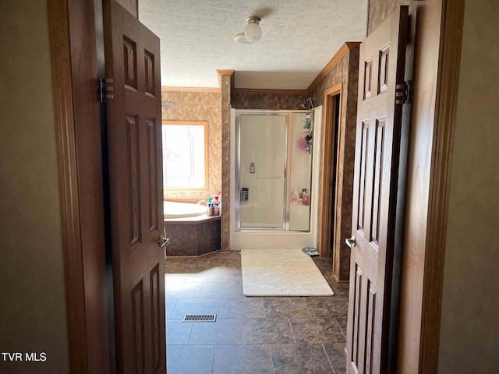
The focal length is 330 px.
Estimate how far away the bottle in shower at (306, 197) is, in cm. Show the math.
Endpoints: (305, 188), (305, 205)
Physical size ≈ 25.1 cm
Size in the image = 205 - 188 = 17 px
Distance from the camera = focal length · physical size / size in the image = 330 · 25.1 / 17 = 487.2 cm
